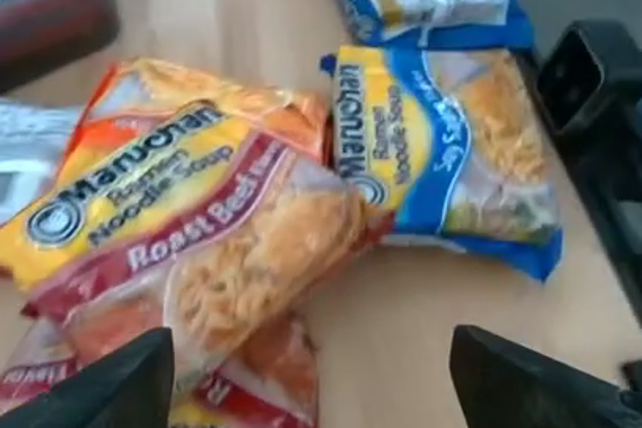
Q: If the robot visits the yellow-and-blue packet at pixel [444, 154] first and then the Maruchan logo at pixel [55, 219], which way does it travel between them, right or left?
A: left
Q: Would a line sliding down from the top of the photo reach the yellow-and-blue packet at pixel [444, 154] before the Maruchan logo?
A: yes
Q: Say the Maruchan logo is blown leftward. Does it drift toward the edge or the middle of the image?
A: the edge
